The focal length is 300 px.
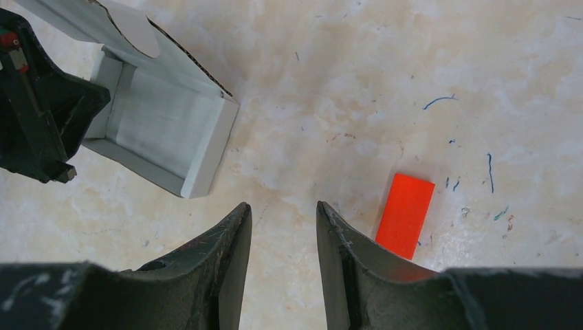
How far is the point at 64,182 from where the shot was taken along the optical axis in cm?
19.0

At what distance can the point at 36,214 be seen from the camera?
30.9 centimetres

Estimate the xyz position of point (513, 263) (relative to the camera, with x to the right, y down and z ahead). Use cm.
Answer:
(13.4, 5.8, 17.7)

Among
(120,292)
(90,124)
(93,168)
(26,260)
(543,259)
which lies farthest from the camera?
(26,260)

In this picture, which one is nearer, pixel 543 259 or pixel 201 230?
pixel 543 259

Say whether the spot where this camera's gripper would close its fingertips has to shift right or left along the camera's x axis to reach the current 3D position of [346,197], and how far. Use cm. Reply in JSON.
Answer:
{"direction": "right", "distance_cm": 4.2}

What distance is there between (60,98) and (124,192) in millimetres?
101

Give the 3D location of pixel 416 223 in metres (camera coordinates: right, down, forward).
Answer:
(0.077, 0.035, 0.183)

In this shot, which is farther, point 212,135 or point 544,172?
point 212,135

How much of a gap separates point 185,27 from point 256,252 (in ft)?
0.66

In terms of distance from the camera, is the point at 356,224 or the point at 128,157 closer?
the point at 356,224

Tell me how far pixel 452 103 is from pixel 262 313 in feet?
0.66

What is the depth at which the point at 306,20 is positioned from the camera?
222 millimetres

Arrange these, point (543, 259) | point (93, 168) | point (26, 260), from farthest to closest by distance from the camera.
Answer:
point (26, 260), point (93, 168), point (543, 259)

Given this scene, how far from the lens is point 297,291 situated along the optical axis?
218 millimetres

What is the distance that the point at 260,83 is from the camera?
0.761 feet

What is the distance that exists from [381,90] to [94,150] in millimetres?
244

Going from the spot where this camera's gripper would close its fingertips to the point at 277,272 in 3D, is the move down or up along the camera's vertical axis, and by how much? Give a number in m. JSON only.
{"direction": "down", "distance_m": 0.059}

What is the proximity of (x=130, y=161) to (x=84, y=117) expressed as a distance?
0.05m

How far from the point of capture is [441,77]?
0.630ft

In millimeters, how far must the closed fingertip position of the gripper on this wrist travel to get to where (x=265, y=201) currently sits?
81

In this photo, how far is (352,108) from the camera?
0.21m

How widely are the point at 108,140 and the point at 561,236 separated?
353mm

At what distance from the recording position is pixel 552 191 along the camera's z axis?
172 millimetres

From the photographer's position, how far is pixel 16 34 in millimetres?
141

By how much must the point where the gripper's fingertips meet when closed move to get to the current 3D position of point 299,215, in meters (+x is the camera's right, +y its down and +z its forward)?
(0.010, 0.015, 0.070)

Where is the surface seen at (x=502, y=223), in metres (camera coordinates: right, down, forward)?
(0.129, 0.034, 0.179)
